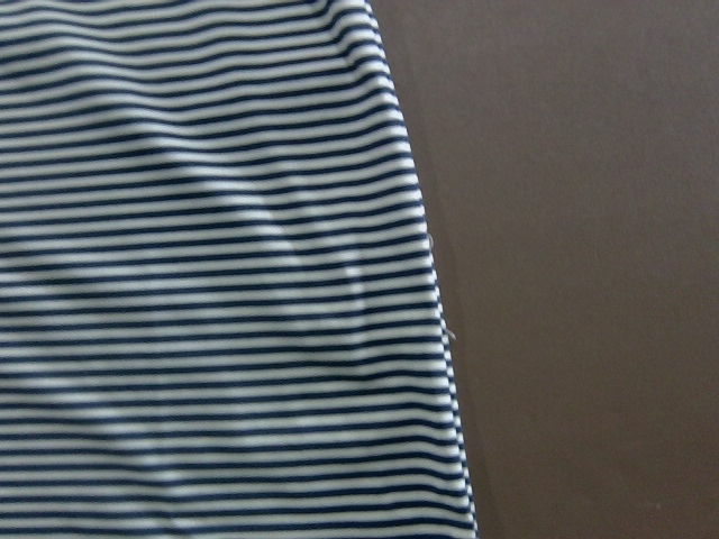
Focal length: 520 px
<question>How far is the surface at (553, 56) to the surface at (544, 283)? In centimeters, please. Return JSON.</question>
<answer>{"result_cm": 8.9}</answer>
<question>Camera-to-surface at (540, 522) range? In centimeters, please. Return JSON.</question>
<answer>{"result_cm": 19.5}</answer>
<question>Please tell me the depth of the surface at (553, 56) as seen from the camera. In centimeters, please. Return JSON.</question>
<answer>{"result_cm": 20.2}</answer>
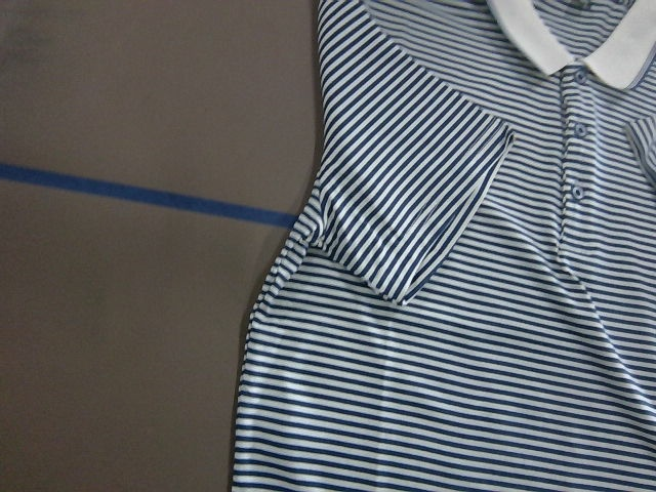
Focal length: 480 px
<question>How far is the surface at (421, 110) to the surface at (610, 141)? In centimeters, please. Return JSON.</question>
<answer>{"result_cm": 15.9}</answer>
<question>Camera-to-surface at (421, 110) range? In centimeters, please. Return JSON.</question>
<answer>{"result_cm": 34.7}</answer>
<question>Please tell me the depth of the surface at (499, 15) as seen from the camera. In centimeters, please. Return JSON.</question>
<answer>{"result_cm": 38.0}</answer>
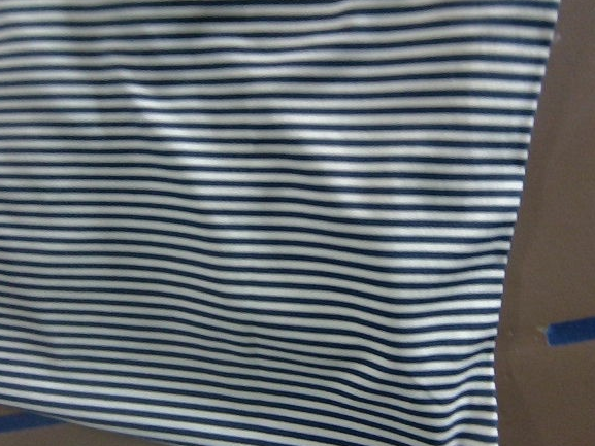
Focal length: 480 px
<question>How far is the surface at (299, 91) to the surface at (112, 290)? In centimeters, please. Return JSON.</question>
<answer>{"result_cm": 14.8}</answer>
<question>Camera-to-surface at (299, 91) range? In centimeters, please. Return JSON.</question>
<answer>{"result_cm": 21.7}</answer>
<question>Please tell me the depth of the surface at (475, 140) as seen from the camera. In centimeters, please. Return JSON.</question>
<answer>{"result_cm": 20.2}</answer>
